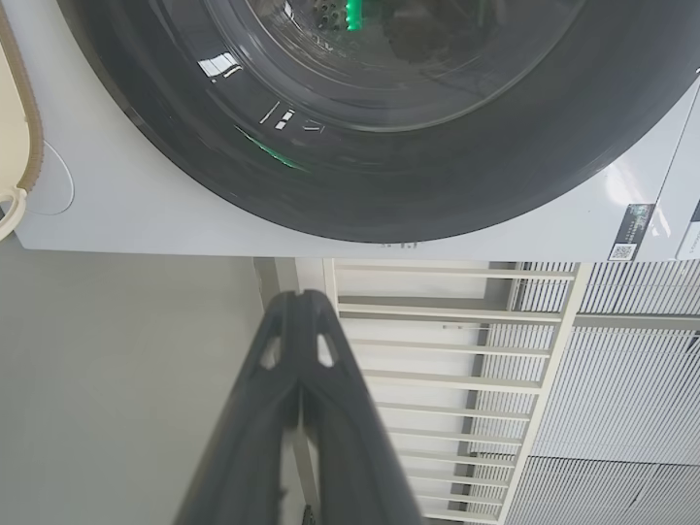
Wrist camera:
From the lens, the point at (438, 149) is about 37.5 centimetres away.
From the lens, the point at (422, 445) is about 222.0 centimetres away.
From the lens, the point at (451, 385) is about 186.9 centimetres away.
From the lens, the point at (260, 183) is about 38.7 centimetres away.
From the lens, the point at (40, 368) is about 58.5 centimetres away.
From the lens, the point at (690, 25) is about 28.6 centimetres away.
